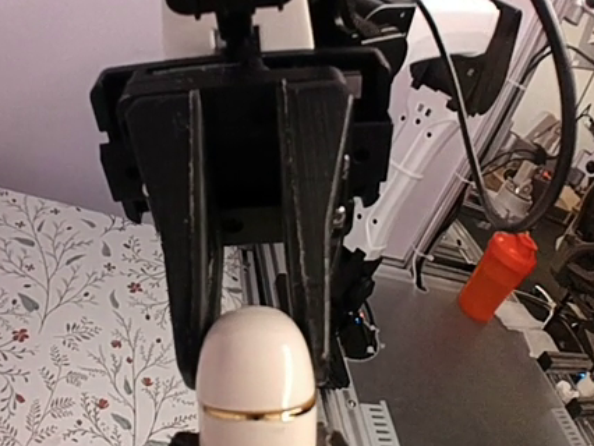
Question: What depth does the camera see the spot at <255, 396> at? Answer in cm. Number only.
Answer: 7.4

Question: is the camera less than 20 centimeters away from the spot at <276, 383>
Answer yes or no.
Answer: yes

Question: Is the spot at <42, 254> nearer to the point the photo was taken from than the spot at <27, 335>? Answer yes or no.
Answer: no

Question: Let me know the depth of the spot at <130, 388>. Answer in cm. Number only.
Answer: 43.4

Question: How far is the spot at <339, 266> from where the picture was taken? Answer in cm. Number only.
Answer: 51.8

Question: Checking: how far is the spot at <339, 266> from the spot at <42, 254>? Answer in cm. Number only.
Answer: 36.2

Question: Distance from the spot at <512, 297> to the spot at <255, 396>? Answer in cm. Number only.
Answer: 99.3

